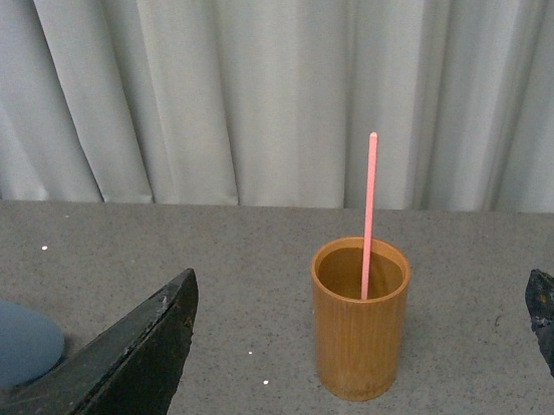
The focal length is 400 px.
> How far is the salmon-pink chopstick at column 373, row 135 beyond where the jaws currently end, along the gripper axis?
~0.255 m
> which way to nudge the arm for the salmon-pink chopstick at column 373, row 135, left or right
right
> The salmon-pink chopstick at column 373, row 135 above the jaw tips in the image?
yes
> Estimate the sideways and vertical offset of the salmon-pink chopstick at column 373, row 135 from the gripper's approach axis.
right 0.037 m / down 0.066 m
